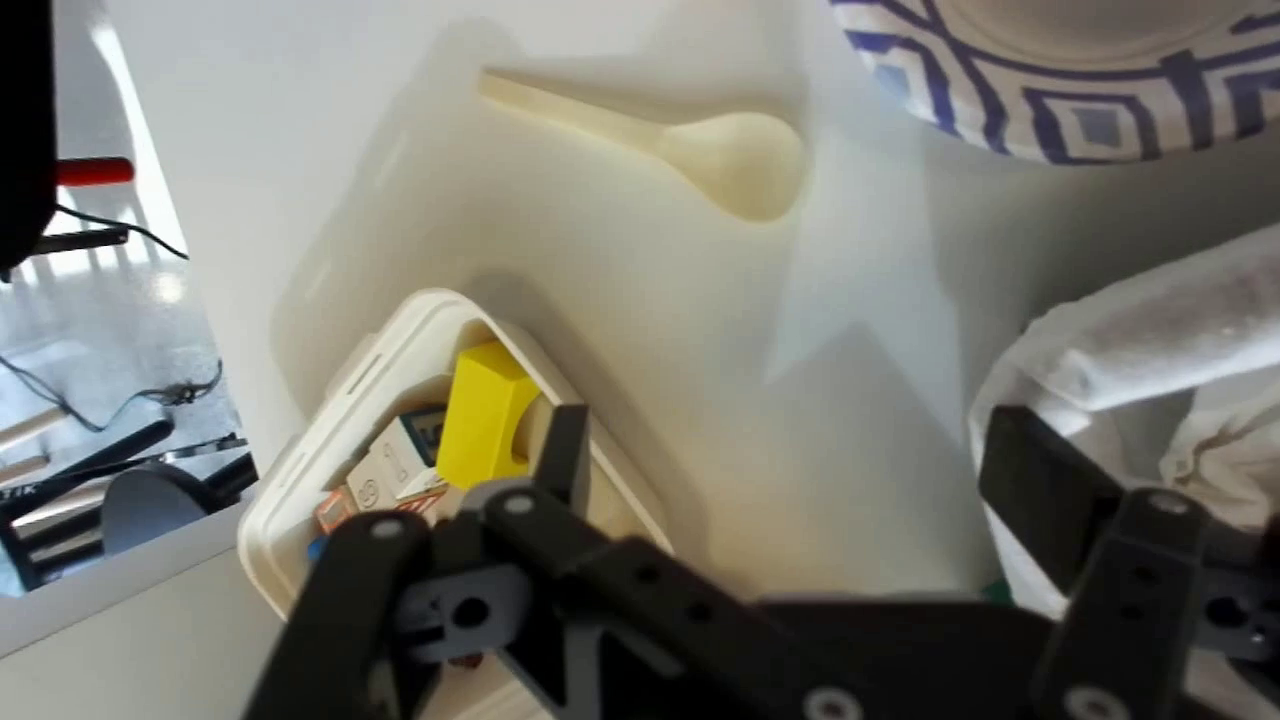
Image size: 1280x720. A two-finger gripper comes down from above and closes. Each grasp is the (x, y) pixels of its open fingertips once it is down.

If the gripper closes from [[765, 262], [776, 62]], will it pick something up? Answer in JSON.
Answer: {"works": true}

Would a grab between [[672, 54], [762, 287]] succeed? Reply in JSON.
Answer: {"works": true}

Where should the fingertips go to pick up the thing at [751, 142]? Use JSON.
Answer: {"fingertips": [[664, 196], [690, 81]]}

